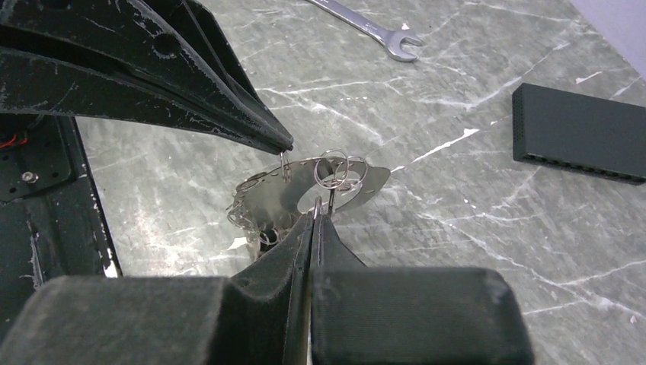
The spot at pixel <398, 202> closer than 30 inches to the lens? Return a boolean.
true

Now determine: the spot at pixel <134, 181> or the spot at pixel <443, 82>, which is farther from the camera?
the spot at pixel <443, 82>

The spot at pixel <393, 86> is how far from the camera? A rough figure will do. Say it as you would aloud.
seventeen inches

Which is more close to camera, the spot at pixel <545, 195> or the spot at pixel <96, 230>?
the spot at pixel <96, 230>

